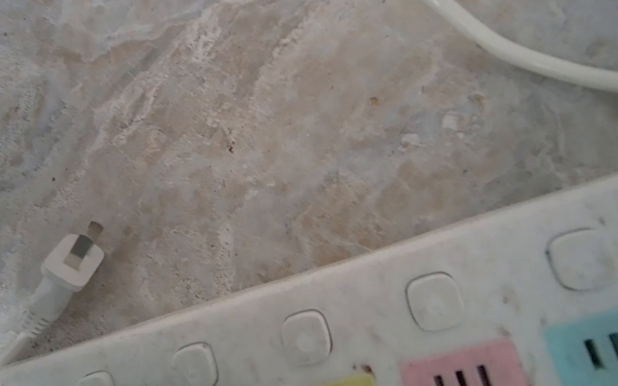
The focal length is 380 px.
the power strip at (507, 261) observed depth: 13 cm
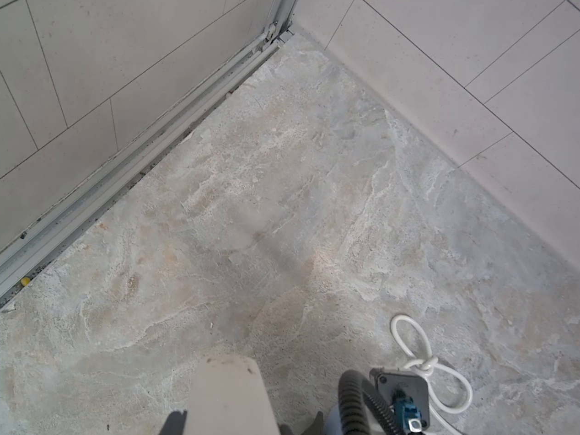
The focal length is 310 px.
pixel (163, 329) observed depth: 29 cm
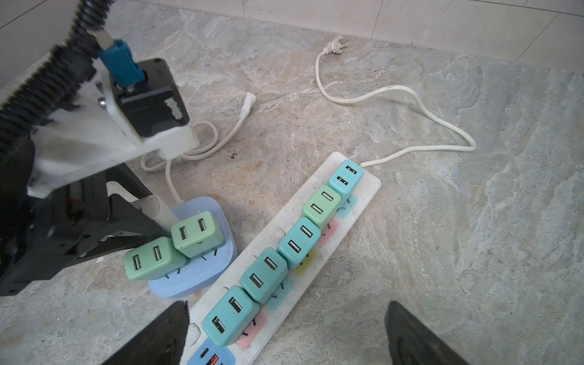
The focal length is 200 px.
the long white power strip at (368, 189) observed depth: 27 cm
